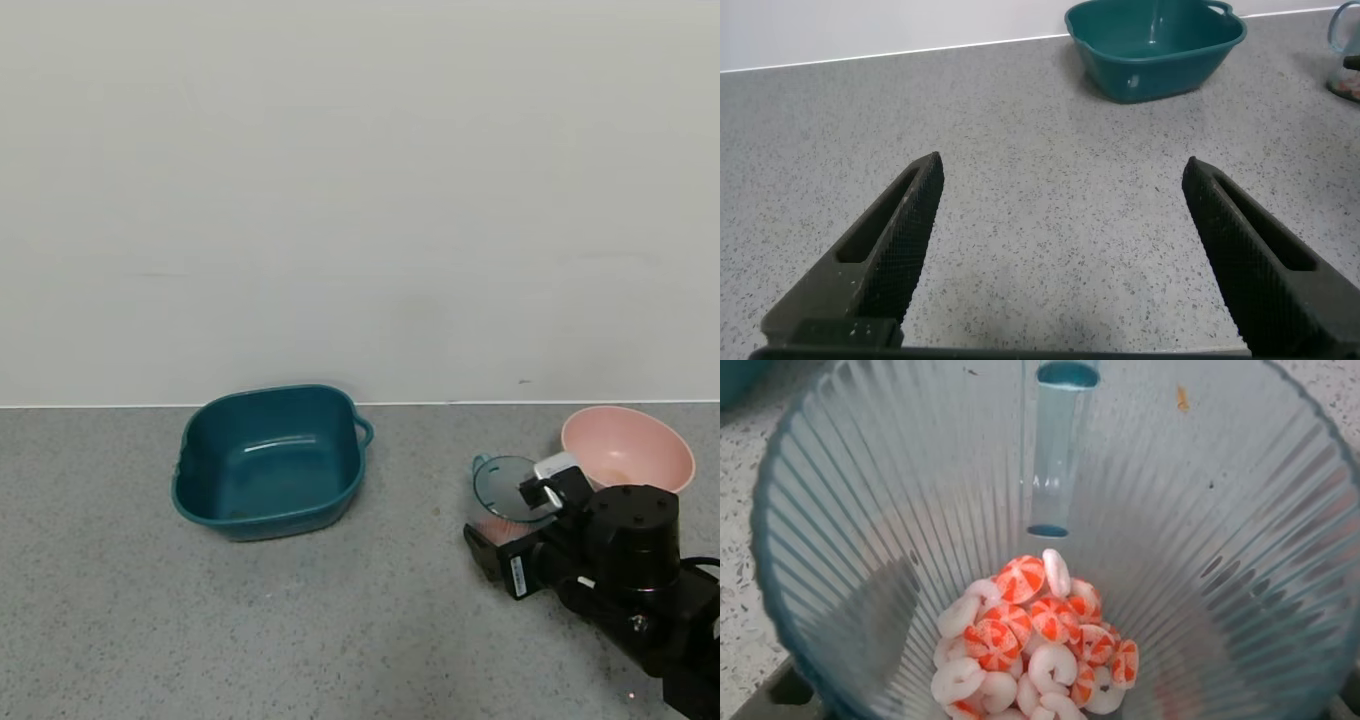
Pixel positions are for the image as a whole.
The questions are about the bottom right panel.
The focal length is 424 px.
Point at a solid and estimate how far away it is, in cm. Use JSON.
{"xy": [1032, 667], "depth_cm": 12.1}
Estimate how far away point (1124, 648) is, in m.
0.134
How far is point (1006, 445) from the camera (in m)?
0.133
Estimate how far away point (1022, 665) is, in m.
0.124
